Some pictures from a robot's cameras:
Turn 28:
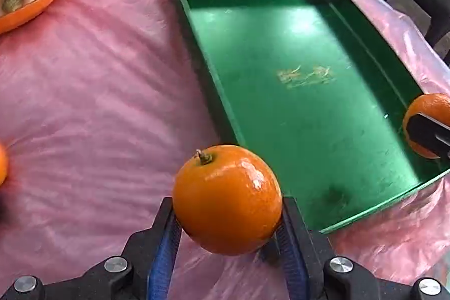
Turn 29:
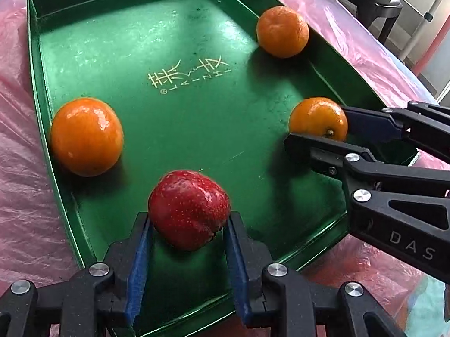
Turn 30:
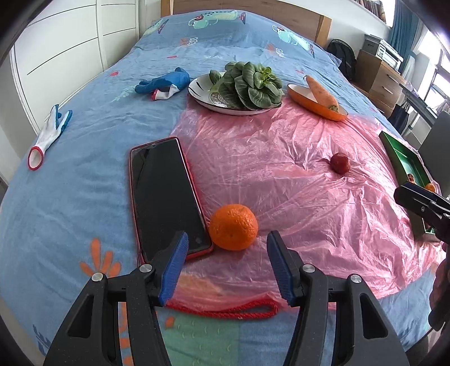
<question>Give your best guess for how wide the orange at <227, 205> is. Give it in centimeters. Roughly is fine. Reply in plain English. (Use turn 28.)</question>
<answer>4 centimeters wide.</answer>
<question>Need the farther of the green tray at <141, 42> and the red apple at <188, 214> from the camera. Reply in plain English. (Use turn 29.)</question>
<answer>My answer is the green tray.</answer>
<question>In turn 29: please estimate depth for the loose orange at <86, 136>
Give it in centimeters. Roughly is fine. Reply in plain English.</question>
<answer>12 centimeters.</answer>
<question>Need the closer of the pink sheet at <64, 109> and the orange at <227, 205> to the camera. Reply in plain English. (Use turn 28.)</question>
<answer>Going with the orange.</answer>
